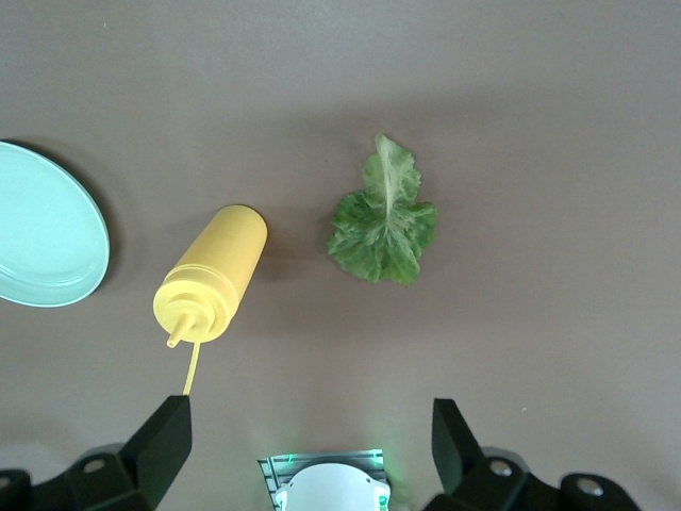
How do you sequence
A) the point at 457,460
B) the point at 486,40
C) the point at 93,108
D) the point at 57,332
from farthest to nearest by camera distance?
1. the point at 57,332
2. the point at 93,108
3. the point at 486,40
4. the point at 457,460

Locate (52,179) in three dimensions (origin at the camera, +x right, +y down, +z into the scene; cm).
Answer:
(-31.3, -8.4, 43.9)

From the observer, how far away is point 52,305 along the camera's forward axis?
0.497 metres

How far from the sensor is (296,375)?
0.574 m

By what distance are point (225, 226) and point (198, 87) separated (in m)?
0.138

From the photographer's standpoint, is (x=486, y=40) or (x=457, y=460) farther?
(x=486, y=40)

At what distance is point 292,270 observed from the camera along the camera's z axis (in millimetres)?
497

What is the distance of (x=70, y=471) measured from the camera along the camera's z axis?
4.05 inches

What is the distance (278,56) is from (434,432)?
363mm

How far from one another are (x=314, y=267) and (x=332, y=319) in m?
0.079

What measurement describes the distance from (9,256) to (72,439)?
33.0 centimetres

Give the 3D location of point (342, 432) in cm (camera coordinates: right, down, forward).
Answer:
(-0.1, 26.7, 62.6)

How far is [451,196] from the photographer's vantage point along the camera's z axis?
1.478 ft

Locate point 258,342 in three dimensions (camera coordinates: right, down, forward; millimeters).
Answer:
(-113, 113, 548)

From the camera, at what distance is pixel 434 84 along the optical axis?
15.66 inches

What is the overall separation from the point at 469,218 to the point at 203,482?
0.610m

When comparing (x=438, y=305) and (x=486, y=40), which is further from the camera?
(x=438, y=305)

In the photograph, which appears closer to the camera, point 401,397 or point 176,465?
point 176,465

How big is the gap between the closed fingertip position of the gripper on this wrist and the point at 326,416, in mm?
481

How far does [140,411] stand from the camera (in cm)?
61.2

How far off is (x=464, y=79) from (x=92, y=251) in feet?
1.470

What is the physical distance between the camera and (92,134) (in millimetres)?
425

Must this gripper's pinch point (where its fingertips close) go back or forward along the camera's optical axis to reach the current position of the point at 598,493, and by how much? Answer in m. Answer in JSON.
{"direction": "back", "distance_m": 0.072}

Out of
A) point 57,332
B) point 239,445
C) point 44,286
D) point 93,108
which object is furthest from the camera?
point 239,445

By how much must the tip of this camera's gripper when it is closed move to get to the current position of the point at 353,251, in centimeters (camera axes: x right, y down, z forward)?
(2.3, -6.6, 30.9)

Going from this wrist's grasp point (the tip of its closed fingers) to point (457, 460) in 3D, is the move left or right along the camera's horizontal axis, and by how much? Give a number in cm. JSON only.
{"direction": "right", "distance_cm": 4.3}

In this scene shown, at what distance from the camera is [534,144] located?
0.422 metres
